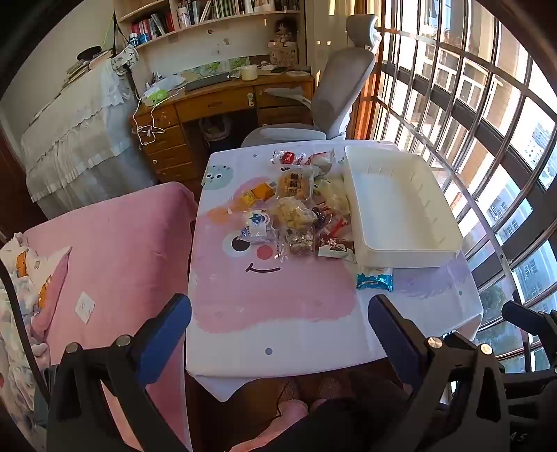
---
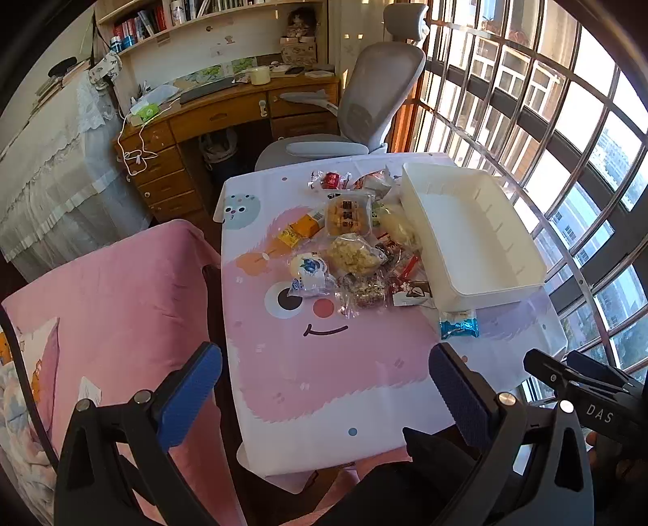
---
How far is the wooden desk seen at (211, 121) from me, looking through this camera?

~94.4 cm

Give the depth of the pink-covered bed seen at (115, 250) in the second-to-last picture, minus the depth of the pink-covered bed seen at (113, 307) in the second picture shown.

9.7 cm

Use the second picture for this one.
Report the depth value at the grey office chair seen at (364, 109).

~75.3 cm

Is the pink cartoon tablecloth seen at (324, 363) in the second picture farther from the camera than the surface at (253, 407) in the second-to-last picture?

no

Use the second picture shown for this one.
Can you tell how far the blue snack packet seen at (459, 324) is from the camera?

~35.6 cm

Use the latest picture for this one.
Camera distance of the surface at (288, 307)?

~40.6 cm

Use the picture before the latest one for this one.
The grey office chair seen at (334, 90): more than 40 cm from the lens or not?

yes

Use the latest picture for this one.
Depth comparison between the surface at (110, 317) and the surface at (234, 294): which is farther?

the surface at (110, 317)

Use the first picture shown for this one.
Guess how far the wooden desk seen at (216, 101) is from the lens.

~105.1 cm

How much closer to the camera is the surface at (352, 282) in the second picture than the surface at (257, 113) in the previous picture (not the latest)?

75.3 cm

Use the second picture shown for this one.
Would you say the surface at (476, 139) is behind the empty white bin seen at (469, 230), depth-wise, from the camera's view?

yes

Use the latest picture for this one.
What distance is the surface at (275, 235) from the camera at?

~48.5 cm

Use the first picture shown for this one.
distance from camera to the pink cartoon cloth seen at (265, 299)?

~39.2 cm

